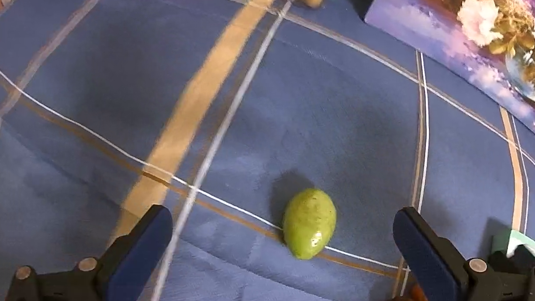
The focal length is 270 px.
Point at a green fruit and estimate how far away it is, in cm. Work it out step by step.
Location: (309, 216)
Endpoints: (283, 219), (334, 229)
Apparent size = sqrt((334 - 283)**2 + (229 - 219)**2) = 52 px
Physical size ~ 3.5 cm
Distance = focal length * physical size / apparent size = 270 * 3.5 / 52 = 18.2 cm
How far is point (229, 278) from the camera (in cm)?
16.5
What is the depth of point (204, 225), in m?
0.178
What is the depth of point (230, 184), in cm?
19.6
